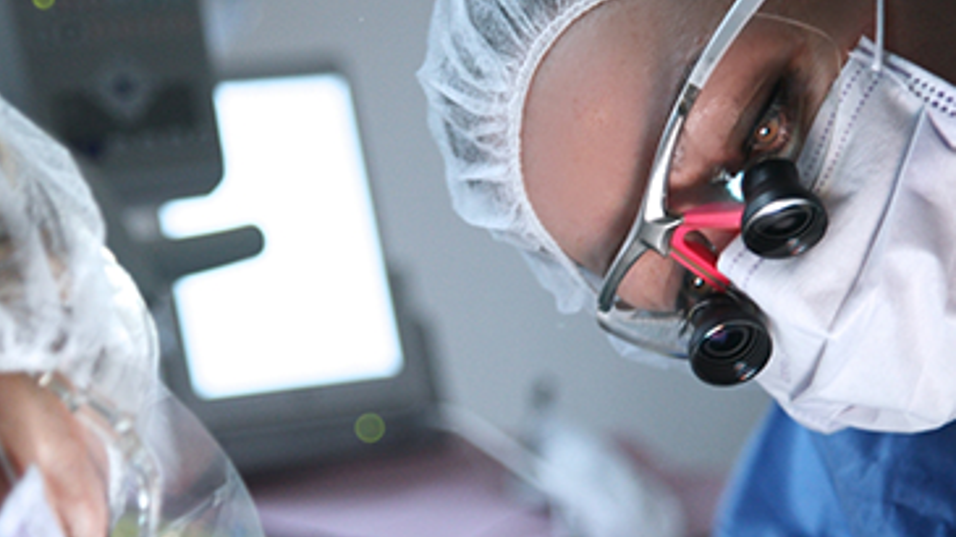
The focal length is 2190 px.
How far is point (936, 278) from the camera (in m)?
0.982
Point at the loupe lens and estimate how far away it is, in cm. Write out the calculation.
Position in the image: (779, 210)
Endpoints: (763, 161), (794, 255)
Apparent size = √((794 - 763)² + (255 - 161)²) = 99 px
True size ≈ 4.3 cm
Depth = focal length · true size / apparent size = 2190 · 4.3 / 99 = 95.1 cm
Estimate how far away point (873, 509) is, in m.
1.125
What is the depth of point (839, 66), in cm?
97.9
